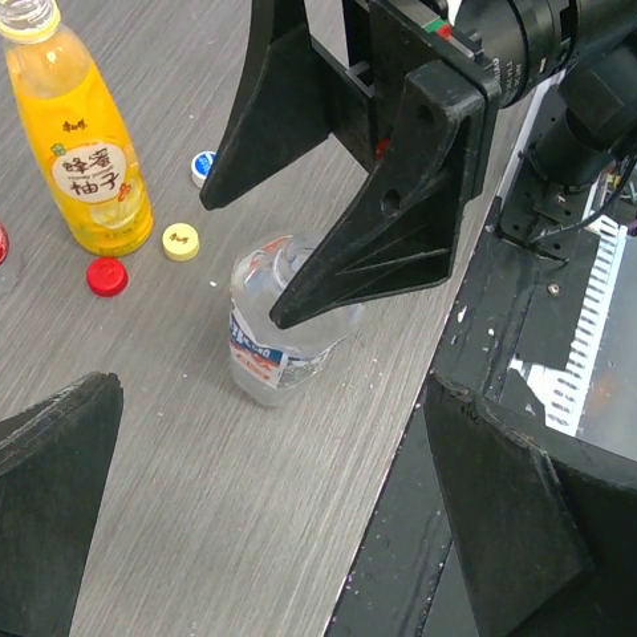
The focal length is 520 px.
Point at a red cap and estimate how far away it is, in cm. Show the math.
Location: (106, 272)
Endpoints: (86, 277), (128, 277)
Size in pixels = 128 − 86 = 42 px
Real size ≈ 3.2 cm
Distance = focal length × real size ÷ size in pixels = 520 × 3.2 ÷ 42 = 39.6 cm
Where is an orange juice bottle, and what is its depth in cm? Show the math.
Location: (74, 126)
Endpoints: (28, 139), (114, 104)
Size in pixels = √((114 − 28)² + (139 − 104)²) = 93 px
Real size ≈ 5.4 cm
Distance = focal length × real size ÷ size in pixels = 520 × 5.4 ÷ 93 = 30.2 cm
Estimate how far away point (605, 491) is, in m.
0.07
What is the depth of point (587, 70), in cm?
38.6
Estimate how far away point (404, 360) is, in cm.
42.6
